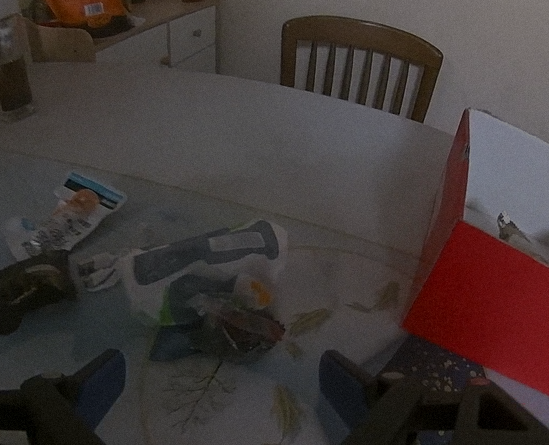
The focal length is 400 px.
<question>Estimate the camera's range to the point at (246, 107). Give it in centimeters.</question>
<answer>51.2 cm</answer>
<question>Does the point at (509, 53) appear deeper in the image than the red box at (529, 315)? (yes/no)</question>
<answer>yes</answer>
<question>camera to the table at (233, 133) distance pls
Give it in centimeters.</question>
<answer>45.8 cm</answer>
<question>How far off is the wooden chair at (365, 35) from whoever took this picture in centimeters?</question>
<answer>96.0 cm</answer>
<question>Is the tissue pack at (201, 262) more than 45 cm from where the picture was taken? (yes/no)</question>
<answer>no</answer>
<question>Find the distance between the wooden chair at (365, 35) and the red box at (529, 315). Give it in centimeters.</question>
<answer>93.1 cm</answer>
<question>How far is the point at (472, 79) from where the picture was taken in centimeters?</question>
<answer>99.0 cm</answer>
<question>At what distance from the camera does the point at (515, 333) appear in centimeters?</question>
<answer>22.5 cm</answer>
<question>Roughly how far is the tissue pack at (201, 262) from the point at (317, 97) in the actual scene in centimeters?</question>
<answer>40.5 cm</answer>
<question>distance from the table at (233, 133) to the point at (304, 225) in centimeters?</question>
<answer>17.1 cm</answer>
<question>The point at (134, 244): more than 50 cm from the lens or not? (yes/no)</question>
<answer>no</answer>
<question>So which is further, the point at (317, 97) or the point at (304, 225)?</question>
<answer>the point at (317, 97)</answer>
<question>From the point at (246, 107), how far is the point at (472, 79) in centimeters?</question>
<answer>81.5 cm</answer>
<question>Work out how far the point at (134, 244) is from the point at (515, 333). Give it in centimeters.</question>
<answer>29.2 cm</answer>
